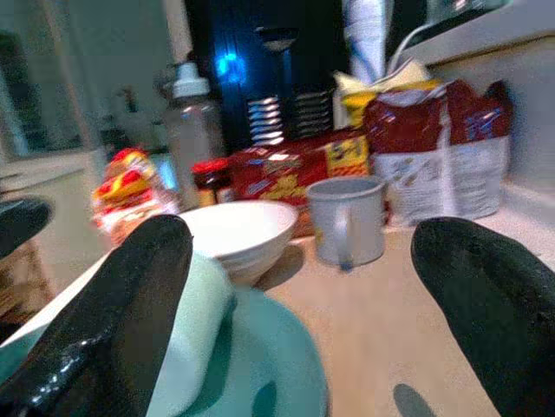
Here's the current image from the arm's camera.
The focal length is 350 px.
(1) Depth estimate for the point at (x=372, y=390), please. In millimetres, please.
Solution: 208
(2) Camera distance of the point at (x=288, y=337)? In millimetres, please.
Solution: 225
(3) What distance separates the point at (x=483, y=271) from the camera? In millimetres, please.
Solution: 72
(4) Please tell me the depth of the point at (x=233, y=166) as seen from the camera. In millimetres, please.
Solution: 452
